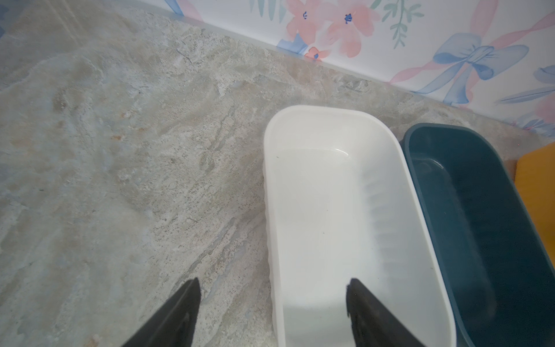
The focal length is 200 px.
Question: Tell me how far the end effector's fingertips are from the white tub @ (347, 224).
Answer: Around 6.9in, I'd say.

Question: Please say if the dark teal tub @ (498, 272) is on the left or right of the tool.
Answer: Right!

Question: Where along the depth axis is the dark teal tub @ (498, 272), counting from the camera?
Answer: I'd estimate 9.4in.

